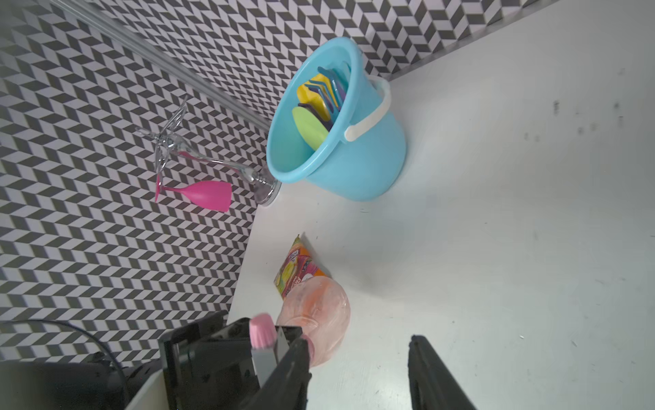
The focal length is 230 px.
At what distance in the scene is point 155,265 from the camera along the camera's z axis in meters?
0.645

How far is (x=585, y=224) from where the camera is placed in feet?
0.777

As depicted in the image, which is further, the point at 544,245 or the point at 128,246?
the point at 128,246

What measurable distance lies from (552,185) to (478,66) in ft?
0.714

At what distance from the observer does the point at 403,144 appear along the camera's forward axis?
1.282 feet

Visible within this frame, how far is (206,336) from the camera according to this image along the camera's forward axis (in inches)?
7.41

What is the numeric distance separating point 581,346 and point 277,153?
44.2cm

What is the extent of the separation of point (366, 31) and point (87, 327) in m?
0.903

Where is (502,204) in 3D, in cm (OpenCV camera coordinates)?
(20.6, -1.0, 29.1)

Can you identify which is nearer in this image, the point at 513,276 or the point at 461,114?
the point at 513,276

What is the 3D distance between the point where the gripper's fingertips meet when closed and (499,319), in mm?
256

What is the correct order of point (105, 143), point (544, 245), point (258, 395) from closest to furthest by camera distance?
point (258, 395)
point (544, 245)
point (105, 143)

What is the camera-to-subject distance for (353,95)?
0.275 m

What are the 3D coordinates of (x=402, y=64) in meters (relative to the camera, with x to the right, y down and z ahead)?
(0.134, -0.300, 0.497)

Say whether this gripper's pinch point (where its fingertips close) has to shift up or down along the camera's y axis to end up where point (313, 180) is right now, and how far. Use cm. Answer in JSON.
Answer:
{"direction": "up", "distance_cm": 9.7}

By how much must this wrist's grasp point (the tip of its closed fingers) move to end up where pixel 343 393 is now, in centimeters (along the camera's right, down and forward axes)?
(0.4, 22.2, 27.5)

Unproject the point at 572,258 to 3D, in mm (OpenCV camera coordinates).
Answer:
(241, 44, 237)

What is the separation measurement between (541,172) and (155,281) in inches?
34.79

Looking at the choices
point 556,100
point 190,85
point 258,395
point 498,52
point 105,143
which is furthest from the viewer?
point 190,85

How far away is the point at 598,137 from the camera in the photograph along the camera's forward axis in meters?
0.249

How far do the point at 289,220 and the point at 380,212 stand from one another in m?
0.284

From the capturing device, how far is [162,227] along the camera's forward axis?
2.150ft

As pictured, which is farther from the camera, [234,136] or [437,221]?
[234,136]

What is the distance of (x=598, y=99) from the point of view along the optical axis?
25.8 cm

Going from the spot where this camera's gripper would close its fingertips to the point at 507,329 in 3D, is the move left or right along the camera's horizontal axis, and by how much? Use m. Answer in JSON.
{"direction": "right", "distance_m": 0.186}

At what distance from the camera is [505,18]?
0.368 m

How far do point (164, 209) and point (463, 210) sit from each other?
0.759 metres
